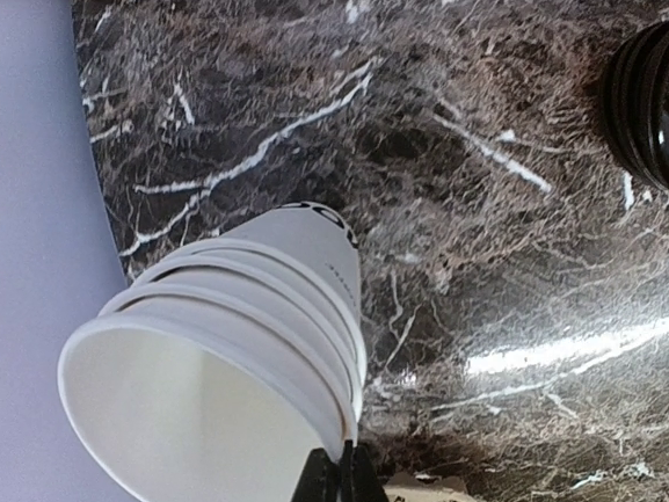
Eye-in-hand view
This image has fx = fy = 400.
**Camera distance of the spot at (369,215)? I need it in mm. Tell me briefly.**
Measured from the camera, the spot at (369,215) is 258 millimetres away.

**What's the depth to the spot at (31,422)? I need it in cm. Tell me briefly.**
The spot at (31,422) lies at roughly 25 centimetres from the camera.

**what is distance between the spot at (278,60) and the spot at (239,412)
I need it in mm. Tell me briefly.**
The straight-line distance between the spot at (278,60) and the spot at (239,412) is 226 millimetres.

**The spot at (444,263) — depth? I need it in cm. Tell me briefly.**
The camera is separated from the spot at (444,263) by 25 centimetres.

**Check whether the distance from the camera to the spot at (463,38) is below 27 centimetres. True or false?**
true

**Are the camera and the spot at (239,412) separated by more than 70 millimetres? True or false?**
true

